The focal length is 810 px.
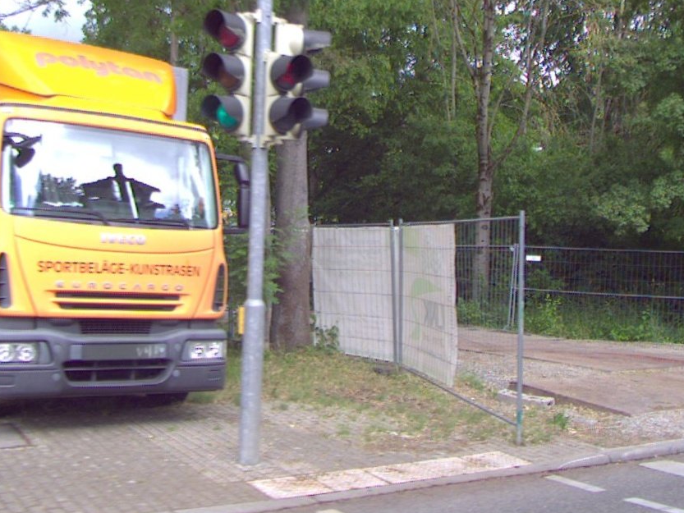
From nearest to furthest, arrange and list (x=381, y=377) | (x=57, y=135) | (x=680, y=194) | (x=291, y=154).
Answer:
1. (x=57, y=135)
2. (x=381, y=377)
3. (x=291, y=154)
4. (x=680, y=194)

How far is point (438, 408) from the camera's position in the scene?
26.8 ft

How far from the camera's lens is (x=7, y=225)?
20.2ft

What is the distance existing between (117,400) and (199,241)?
192cm

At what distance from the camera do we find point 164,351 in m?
6.73

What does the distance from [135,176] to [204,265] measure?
1742 mm

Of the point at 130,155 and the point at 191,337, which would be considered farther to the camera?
the point at 130,155

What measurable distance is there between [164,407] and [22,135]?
275cm

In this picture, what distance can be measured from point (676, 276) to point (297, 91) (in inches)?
582

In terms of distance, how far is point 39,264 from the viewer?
20.4 ft

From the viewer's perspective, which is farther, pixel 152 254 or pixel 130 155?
pixel 130 155

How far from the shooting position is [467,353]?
12111mm

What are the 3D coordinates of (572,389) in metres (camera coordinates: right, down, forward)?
(2.65, 1.48, 9.57)

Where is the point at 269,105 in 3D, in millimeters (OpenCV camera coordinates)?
(-518, -1023, 5682)

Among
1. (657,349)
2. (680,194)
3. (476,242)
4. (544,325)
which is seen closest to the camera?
(657,349)

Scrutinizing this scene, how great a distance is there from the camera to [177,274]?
22.5 feet

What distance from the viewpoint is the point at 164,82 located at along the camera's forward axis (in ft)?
25.2

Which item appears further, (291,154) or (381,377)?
(291,154)

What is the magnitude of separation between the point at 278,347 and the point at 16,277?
5.23m

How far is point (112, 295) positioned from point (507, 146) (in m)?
14.8

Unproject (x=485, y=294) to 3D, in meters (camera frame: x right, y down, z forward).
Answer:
(3.44, 0.88, 19.88)

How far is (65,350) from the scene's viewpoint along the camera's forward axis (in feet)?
20.6

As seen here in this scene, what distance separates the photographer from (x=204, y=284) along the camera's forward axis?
7.05 metres
